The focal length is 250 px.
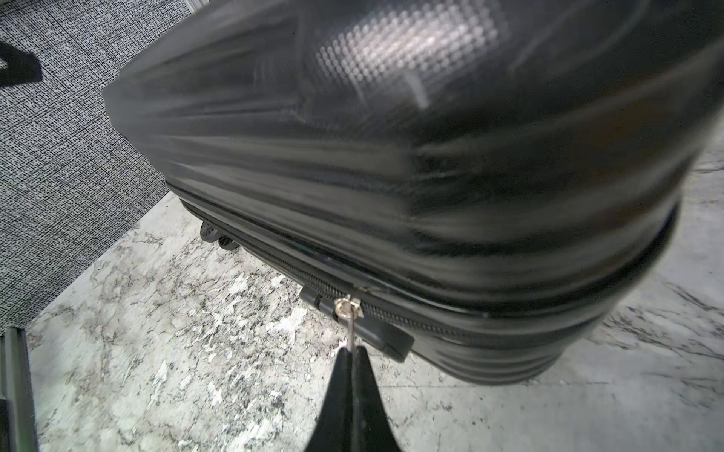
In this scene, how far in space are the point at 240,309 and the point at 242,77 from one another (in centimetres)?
29.8

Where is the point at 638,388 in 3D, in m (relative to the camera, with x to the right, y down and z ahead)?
(0.167, 0.092, 0.148)

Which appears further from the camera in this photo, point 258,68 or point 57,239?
point 57,239

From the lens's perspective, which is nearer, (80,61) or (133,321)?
(133,321)

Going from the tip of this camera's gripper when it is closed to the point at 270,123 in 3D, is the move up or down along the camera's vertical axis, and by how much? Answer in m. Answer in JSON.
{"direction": "up", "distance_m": 0.073}

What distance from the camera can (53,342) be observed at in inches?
16.32

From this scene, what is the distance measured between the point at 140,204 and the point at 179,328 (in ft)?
1.369

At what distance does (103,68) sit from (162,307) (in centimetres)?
51.1

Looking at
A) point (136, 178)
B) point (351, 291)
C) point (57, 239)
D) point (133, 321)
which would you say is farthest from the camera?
point (136, 178)

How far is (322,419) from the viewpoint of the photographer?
0.065m

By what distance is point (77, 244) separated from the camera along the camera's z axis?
20.60 inches

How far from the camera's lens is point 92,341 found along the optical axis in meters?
0.379

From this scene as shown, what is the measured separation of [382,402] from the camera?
6.9 cm

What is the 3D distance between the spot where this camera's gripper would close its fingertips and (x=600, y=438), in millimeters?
159

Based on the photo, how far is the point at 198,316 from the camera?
327mm

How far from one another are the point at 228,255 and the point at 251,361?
0.172 meters

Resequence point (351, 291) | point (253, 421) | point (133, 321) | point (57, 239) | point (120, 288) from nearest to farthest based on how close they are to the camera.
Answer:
point (351, 291) < point (253, 421) < point (133, 321) < point (120, 288) < point (57, 239)

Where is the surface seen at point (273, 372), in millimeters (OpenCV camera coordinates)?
(-76, 136, 242)

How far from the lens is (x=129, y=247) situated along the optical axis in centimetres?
52.4

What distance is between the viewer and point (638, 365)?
154mm

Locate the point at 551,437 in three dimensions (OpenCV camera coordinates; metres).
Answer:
(0.117, 0.120, 0.149)

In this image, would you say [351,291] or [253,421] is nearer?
[351,291]

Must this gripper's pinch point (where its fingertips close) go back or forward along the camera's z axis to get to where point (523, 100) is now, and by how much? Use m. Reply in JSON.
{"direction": "back", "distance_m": 0.052}

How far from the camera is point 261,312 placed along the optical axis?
0.957 ft

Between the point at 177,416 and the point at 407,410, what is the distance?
9.13 inches

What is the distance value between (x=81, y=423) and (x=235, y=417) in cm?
22.2

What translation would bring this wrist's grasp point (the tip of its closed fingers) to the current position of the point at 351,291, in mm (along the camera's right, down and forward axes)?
(-1, -20, 19)
